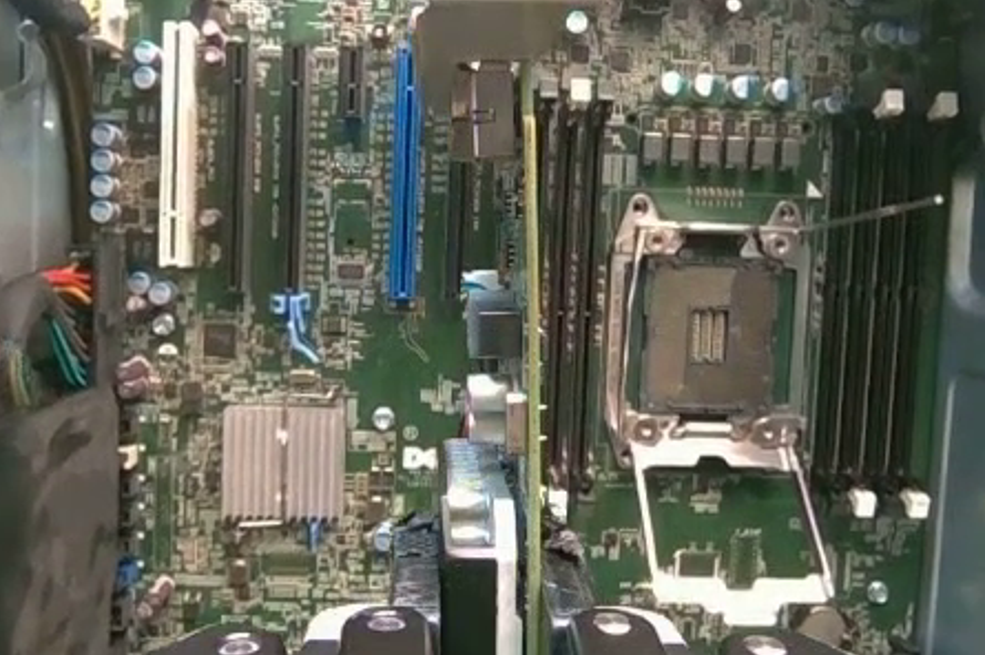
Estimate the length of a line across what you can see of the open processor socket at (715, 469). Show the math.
Physical size: about 13.8 cm
Endpoints: (699, 222), (726, 617)
Apparent size = sqrt((726 - 699)^2 + (617 - 222)^2) = 396 px
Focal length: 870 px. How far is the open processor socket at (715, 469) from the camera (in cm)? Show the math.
Distance from the camera = focal length * physical size / apparent size = 870 * 13.8 / 396 = 30.3 cm
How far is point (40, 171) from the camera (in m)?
0.29
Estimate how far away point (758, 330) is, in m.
0.33
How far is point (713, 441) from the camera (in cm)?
32.3
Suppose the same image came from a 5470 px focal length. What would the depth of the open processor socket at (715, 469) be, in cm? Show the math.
Distance from the camera = focal length * physical size / apparent size = 5470 * 13.8 / 396 = 190.6 cm
